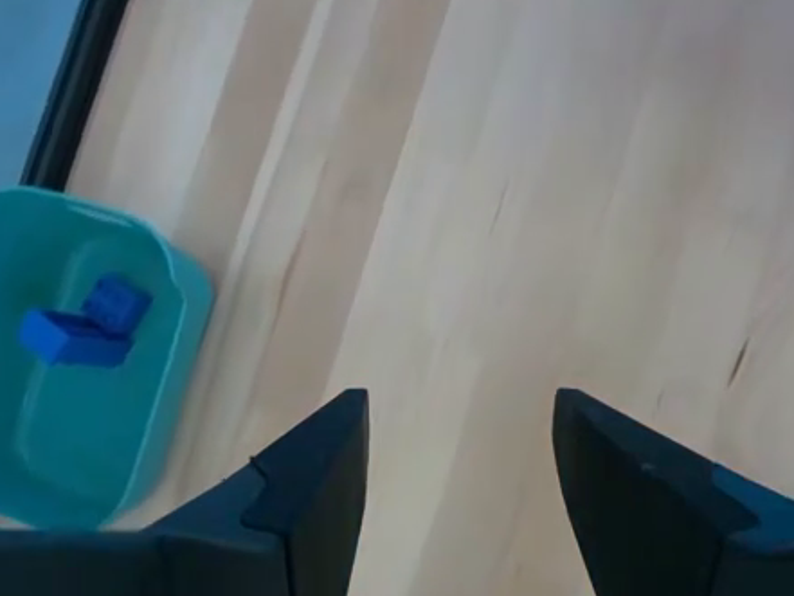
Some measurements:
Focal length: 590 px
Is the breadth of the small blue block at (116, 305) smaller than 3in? yes
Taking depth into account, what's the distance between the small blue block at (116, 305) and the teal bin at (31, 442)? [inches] 4.6in
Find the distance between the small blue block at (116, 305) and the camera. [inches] 15.3in
